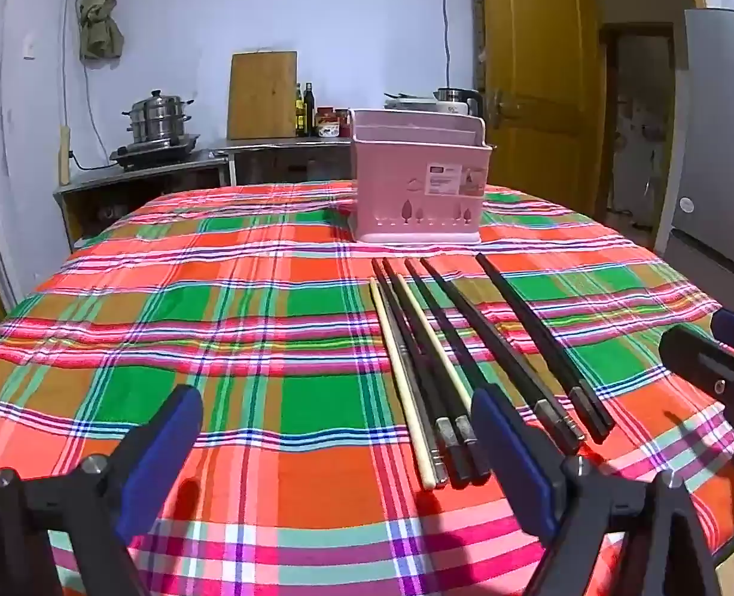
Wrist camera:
- Is pixel (636, 354) or is pixel (475, 544) the farther one from the camera?
- pixel (636, 354)
- Checking: how far is pixel (475, 544) from pixel (146, 374)? Use centimetres.
- 19 cm
- Give the 3D distance separating pixel (495, 501) and pixel (198, 129). Use centimetres.
- 184 cm
- How far back from the lens is pixel (244, 15)? Use centimetres.
- 129 cm
